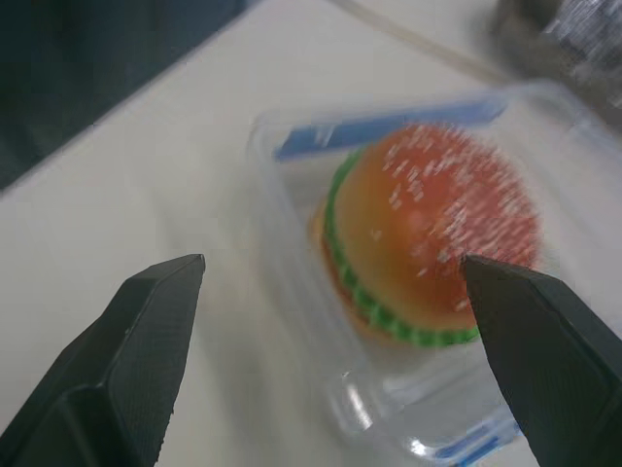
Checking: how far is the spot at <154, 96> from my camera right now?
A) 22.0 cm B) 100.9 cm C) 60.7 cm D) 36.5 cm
A
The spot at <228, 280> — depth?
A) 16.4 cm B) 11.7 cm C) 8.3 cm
A
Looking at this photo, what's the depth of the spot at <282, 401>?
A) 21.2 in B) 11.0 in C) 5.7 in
C
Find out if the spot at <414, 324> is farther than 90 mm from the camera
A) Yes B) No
A
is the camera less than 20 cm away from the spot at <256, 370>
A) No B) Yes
B
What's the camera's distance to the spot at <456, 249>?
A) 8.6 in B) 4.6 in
B
